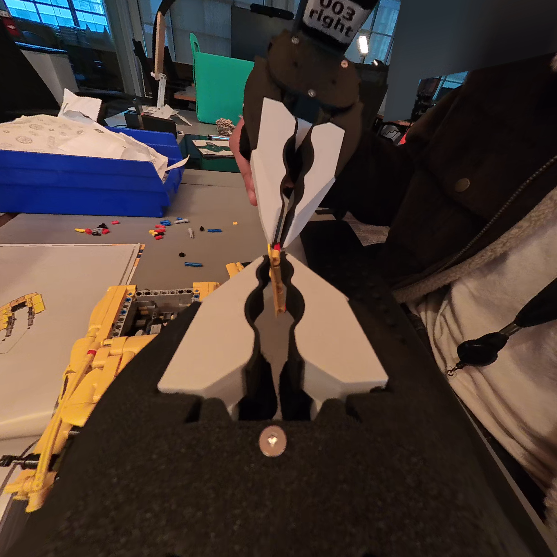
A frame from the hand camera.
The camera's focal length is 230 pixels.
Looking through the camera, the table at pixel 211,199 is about 52.5 cm away.
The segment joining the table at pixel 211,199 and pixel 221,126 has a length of 73.3 cm.
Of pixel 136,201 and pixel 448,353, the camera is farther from pixel 136,201.
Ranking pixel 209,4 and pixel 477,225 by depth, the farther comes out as pixel 209,4.
